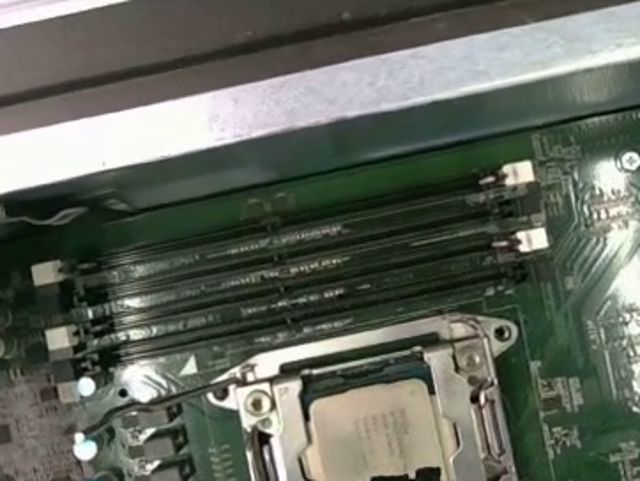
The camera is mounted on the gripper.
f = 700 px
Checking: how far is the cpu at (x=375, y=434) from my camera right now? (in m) 0.221
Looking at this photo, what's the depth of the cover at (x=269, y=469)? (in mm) 227
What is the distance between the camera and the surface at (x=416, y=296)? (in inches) 8.9
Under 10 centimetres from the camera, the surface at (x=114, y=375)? no
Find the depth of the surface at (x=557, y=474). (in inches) 8.9
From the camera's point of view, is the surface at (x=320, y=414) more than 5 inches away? yes
